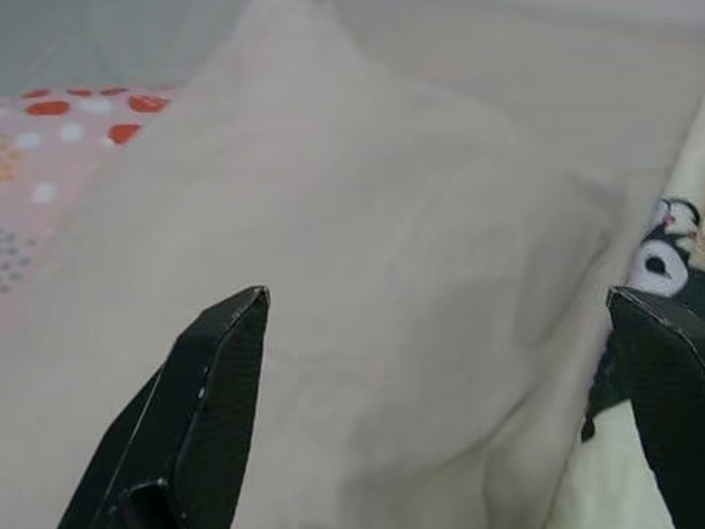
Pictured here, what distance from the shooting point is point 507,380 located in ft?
1.291

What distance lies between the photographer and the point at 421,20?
79.0 centimetres

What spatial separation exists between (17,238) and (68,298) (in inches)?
5.86

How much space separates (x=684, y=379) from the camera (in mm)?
83

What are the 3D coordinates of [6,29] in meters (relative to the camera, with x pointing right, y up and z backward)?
(-0.528, 0.360, -0.905)

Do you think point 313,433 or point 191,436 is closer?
point 191,436

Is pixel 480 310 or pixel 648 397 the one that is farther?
pixel 480 310

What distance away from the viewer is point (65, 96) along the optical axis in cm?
52.9

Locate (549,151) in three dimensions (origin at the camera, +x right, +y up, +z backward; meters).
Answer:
(0.153, 0.088, -0.440)

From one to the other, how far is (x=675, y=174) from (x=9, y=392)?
54.3 cm

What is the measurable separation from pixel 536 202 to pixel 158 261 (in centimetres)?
25.7

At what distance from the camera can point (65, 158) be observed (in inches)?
19.12

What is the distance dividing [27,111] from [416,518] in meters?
0.454

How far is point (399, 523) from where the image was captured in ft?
1.058

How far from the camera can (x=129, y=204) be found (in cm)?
37.5

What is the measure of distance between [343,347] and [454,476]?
0.375 ft

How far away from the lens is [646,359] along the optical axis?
0.313 feet

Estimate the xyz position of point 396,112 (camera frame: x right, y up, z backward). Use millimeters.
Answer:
(31, 107, -402)

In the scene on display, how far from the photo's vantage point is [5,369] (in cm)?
33.4

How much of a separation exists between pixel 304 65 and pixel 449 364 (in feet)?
0.774

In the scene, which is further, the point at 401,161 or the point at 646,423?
the point at 401,161
